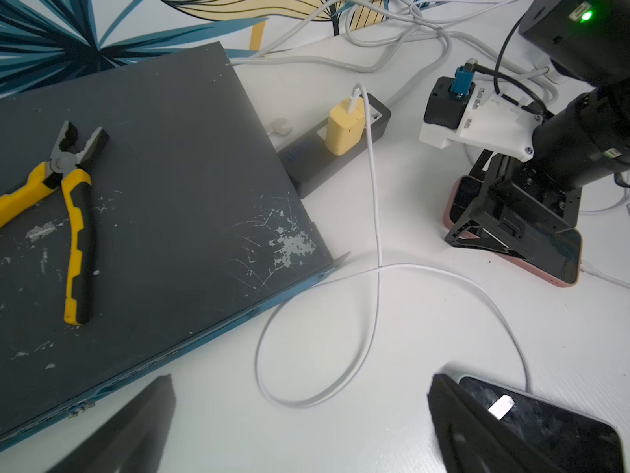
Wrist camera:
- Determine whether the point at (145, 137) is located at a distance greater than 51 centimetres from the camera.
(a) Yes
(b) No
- b
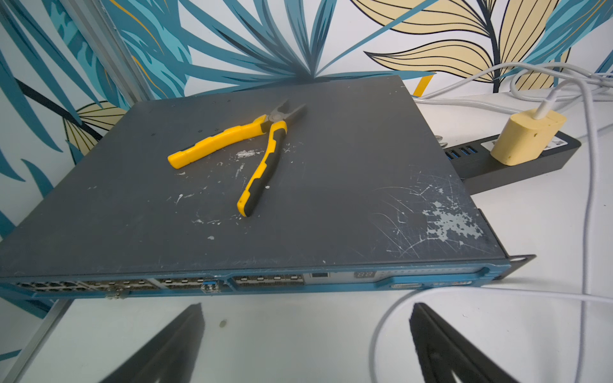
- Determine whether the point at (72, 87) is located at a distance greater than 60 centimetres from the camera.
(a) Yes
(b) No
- b
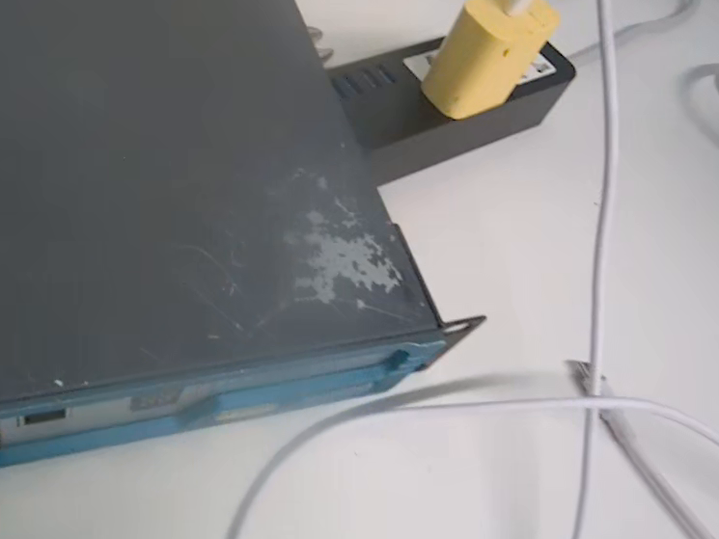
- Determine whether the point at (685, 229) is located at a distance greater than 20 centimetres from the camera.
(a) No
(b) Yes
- b
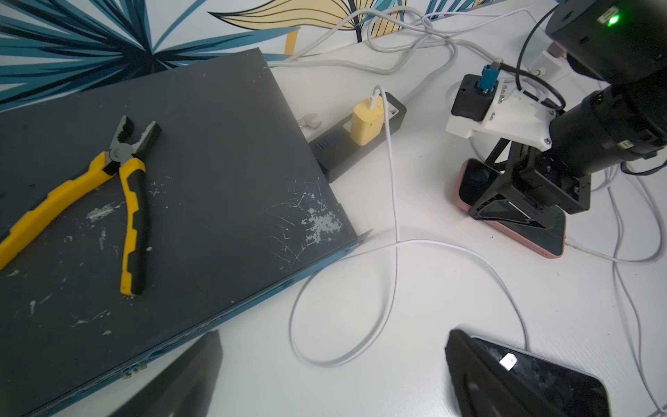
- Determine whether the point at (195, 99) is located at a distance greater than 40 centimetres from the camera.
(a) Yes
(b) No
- b
